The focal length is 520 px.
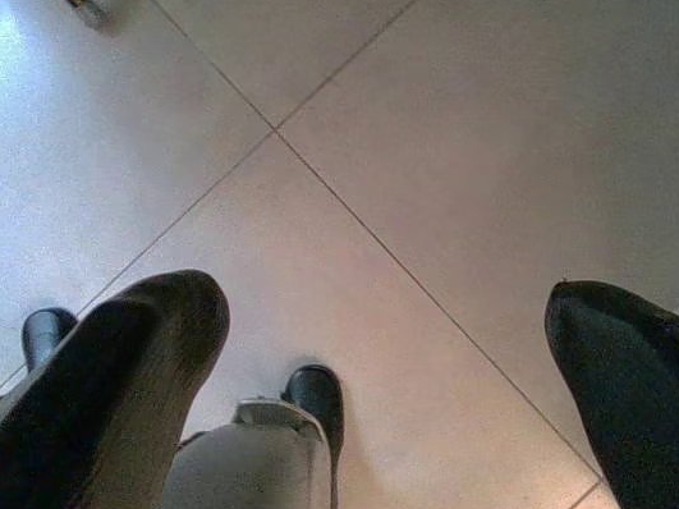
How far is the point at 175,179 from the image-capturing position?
64.1 cm

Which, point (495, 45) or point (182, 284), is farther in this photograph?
point (495, 45)

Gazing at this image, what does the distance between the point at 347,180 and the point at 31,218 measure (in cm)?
39.4

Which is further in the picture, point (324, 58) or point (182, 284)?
point (324, 58)

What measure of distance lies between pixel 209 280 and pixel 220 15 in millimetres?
621

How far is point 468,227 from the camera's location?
619 mm

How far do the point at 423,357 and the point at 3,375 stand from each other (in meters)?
0.511

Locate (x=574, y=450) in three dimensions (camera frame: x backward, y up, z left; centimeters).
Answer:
(-61.8, -23.8, -28.5)

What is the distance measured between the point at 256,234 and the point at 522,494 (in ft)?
1.486

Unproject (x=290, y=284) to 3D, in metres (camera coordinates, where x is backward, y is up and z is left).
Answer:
(-0.636, -0.036, 0.058)

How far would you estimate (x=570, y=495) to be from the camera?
2.040ft

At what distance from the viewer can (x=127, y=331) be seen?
72 mm

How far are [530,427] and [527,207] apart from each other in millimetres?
267

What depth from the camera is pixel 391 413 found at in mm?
633

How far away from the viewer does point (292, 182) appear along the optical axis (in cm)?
63.2

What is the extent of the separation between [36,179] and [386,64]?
0.454 m

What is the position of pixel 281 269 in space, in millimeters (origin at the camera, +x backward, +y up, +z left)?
(-636, -18, 69)

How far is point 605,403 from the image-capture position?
80 millimetres

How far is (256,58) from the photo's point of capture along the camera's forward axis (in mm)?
631

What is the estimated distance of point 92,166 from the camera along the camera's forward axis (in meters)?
0.649

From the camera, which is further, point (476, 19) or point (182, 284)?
point (476, 19)
